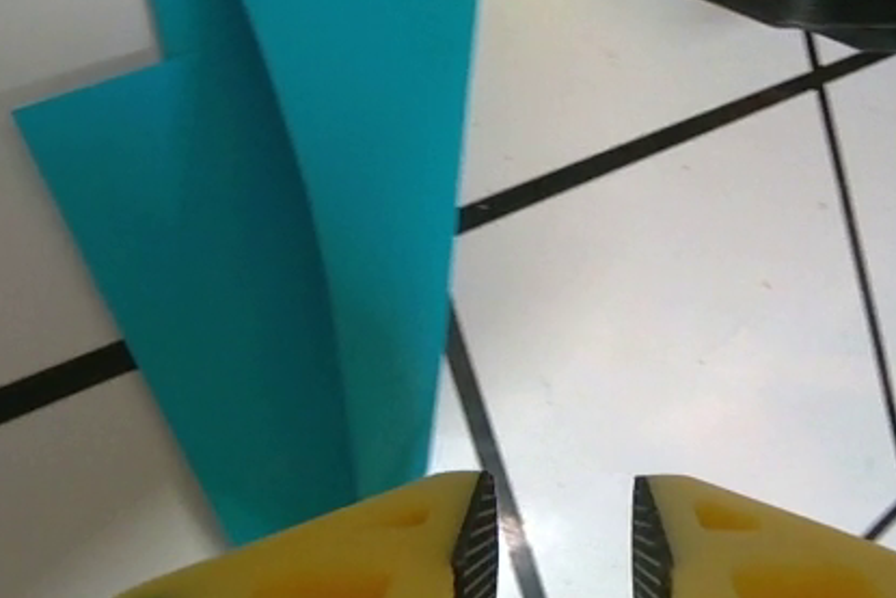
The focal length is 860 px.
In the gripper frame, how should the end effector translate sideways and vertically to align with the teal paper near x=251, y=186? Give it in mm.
left by 40 / up by 26
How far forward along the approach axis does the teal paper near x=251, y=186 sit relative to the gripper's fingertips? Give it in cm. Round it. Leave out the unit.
3
